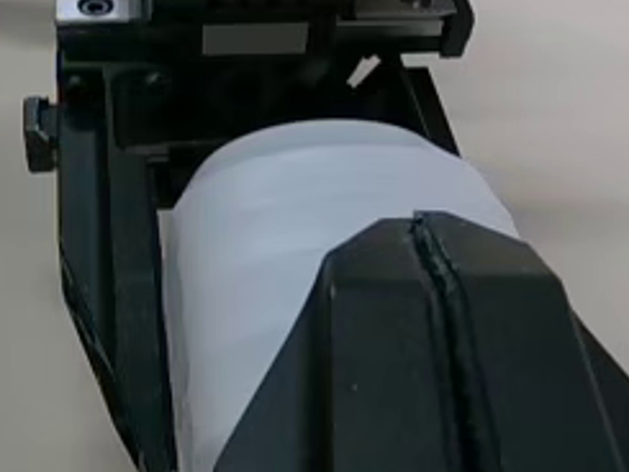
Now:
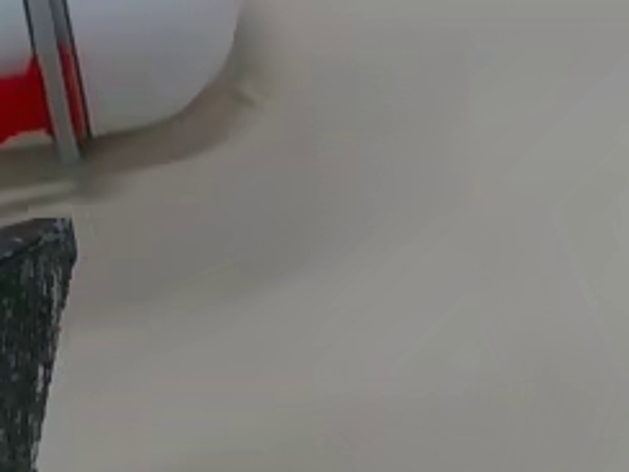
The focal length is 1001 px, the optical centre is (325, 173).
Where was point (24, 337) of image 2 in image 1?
on the gripper
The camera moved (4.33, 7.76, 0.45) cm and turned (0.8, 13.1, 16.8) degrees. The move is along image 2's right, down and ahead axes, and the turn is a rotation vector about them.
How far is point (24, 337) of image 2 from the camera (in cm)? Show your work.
Match in image 1: it moves with the camera, so can't triangulate
Depth ≈ 8.9 cm
